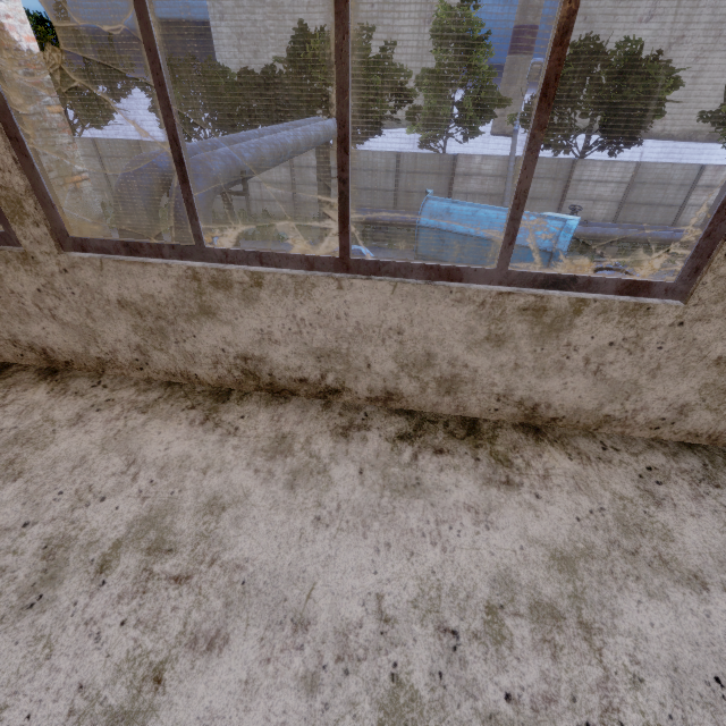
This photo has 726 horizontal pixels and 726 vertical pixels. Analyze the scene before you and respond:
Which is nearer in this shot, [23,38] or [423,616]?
[423,616]

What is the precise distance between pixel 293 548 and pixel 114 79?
29.8 metres

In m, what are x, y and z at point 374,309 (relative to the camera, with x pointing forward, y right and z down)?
(1.80, 0.06, -0.27)

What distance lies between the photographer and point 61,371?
7.82 ft

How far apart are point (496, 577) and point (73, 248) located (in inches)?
99.3

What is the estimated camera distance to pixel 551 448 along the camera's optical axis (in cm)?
195

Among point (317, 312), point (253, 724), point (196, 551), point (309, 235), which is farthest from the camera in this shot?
point (309, 235)

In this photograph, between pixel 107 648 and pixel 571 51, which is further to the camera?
pixel 571 51

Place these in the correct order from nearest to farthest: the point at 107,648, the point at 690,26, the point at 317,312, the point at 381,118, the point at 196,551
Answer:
the point at 107,648, the point at 196,551, the point at 317,312, the point at 381,118, the point at 690,26

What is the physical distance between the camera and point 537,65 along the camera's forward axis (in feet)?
50.5

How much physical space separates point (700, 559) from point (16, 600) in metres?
2.66

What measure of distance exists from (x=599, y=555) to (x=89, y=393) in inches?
111

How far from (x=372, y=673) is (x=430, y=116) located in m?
27.0

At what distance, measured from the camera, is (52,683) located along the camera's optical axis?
1.15 m

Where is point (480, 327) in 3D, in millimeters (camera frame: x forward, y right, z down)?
(1774, 574, -175)

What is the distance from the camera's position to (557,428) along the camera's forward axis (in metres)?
2.07

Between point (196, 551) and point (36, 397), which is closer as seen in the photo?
point (196, 551)

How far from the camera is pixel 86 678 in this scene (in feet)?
3.79

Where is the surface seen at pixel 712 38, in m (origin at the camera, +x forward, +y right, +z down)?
(57.81, 55.73, -51.76)

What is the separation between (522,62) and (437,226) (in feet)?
223

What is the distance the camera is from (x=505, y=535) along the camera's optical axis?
1559mm

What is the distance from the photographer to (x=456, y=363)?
75.7 inches

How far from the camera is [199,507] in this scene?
1.63 metres
